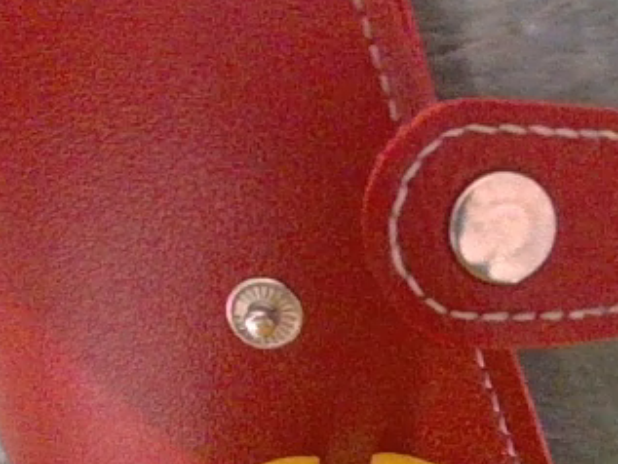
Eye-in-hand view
depth of the spot at [357, 445]
(A) 1.8cm
(B) 8.9cm
(C) 5.3cm
(D) 3.1cm
Answer:
B
distance from the spot at [492, 61] to the spot at [260, 166]?
(A) 0.4cm
(B) 3.1cm
(C) 1.6cm
(D) 0.8cm
Answer:
B
Is distance camera to the spot at [443, 287] smaller than 4cm?
(A) No
(B) Yes
Answer:
A
I'm checking: the spot at [310, 242] further than 10cm from the camera?
(A) Yes
(B) No
Answer:
B
What's the camera's distance to the spot at [539, 289]?
(A) 3.0cm
(B) 1.9cm
(C) 4.6cm
(D) 7.1cm
Answer:
D
